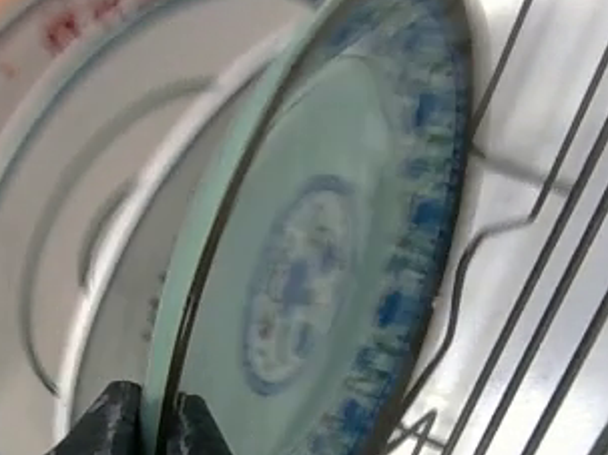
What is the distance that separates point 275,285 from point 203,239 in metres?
0.064

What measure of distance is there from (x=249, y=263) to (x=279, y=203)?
1.6cm

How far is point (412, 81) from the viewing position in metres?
0.216

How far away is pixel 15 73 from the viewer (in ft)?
0.708

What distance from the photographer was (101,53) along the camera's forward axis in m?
0.208

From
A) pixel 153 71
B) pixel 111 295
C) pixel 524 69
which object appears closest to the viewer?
pixel 111 295

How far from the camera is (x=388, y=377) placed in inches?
9.76

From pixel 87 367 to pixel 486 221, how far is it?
195mm

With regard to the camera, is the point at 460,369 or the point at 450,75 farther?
the point at 460,369

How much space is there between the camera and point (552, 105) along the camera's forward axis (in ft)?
1.016

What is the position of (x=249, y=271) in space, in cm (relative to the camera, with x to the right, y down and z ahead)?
(-1.2, 1.0, 17.7)

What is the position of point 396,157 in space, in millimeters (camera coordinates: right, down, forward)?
(24, -19, 225)

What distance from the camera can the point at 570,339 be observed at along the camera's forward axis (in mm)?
323

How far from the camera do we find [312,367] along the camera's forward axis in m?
0.218

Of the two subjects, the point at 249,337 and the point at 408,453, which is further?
the point at 408,453

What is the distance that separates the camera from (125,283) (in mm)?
172

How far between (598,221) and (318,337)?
145 millimetres

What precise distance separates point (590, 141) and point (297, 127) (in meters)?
0.166

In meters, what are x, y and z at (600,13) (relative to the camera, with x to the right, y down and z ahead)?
(0.102, -0.074, 0.302)

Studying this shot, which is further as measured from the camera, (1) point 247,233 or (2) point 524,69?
(2) point 524,69

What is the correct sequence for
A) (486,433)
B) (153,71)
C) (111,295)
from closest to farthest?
(111,295) → (153,71) → (486,433)

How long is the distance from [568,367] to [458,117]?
0.453ft

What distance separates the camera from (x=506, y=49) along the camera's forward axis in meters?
0.309
